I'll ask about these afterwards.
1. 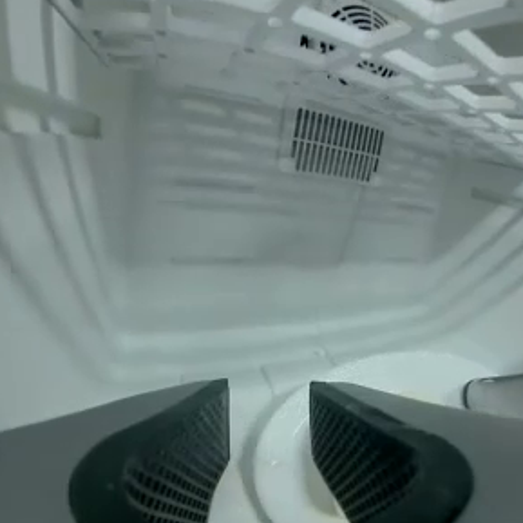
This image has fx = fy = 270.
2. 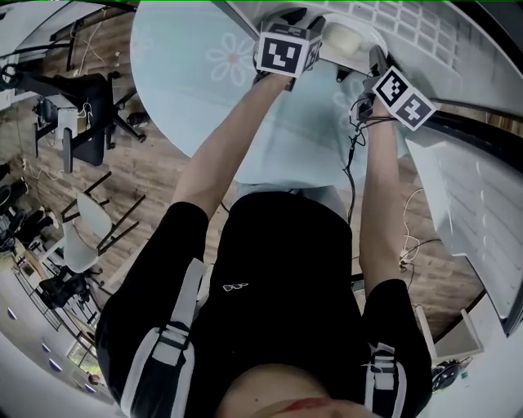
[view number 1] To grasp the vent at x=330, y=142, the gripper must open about 4.9 centimeters.
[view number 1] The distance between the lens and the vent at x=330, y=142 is 20.7 centimeters.
